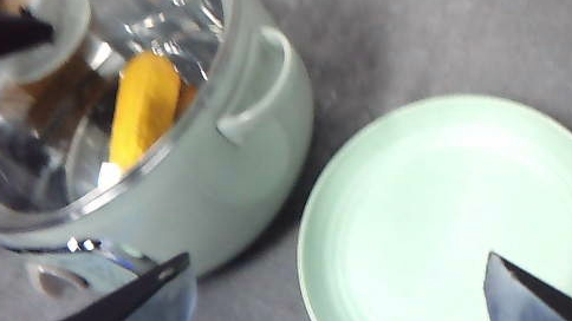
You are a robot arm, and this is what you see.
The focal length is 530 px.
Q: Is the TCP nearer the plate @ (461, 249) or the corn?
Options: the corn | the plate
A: the plate
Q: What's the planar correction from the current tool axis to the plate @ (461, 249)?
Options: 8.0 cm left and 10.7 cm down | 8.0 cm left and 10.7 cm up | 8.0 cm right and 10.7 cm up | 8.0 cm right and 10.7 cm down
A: 8.0 cm right and 10.7 cm down
